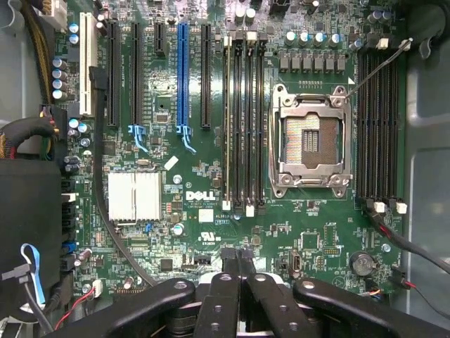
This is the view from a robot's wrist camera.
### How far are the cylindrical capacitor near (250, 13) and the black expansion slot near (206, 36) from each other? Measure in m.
The cylindrical capacitor near (250, 13) and the black expansion slot near (206, 36) are 0.044m apart.

